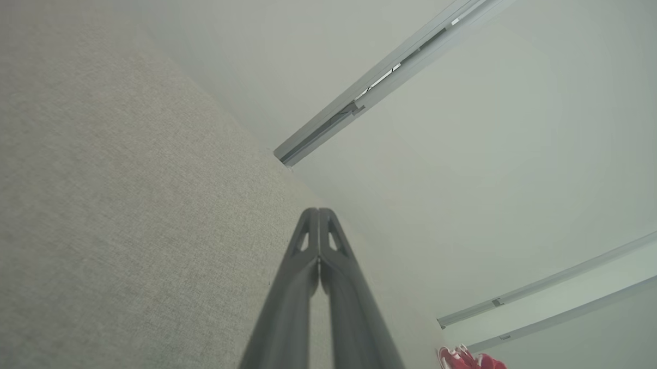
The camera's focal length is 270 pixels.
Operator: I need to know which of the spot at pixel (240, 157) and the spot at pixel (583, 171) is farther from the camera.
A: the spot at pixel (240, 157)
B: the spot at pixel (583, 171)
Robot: B: the spot at pixel (583, 171)
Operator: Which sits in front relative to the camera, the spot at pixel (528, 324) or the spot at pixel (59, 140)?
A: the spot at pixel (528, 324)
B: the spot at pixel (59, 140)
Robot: B: the spot at pixel (59, 140)
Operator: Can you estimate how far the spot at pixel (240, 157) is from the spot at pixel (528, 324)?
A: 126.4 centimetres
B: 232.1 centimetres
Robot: A: 126.4 centimetres
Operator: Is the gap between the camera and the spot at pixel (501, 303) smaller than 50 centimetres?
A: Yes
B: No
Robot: B: No
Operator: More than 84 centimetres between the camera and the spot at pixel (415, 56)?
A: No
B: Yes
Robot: A: No
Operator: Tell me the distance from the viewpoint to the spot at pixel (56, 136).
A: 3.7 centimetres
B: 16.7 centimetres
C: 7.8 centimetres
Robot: B: 16.7 centimetres
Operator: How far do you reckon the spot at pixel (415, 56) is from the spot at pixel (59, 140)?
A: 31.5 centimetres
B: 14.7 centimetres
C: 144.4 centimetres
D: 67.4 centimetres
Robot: D: 67.4 centimetres
